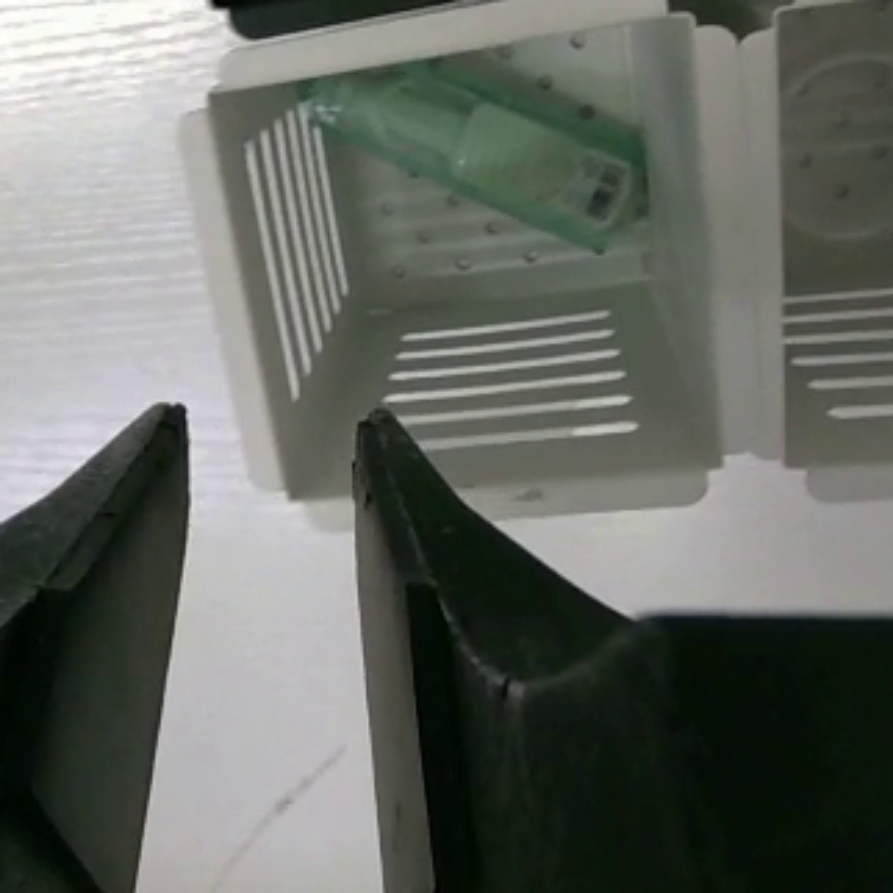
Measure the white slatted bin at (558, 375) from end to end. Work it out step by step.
True size: about 8.2 cm
Opposite edges: (214, 305), (725, 232)
Size in pixels = sqrt((725 - 214)^2 + (305 - 232)^2) = 516 px
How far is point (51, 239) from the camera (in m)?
0.301
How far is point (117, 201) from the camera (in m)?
0.294
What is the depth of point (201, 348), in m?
0.303
